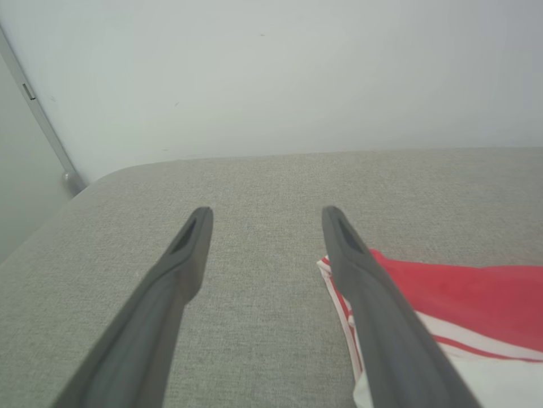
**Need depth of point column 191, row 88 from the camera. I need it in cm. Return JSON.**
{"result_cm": 59.6}

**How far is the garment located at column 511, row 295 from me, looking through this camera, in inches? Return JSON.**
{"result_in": 7.5}

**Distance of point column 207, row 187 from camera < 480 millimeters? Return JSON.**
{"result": true}

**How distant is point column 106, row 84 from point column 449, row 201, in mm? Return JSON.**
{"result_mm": 699}

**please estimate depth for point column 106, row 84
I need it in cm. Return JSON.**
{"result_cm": 61.1}

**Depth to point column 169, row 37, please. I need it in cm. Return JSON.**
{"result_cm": 53.9}

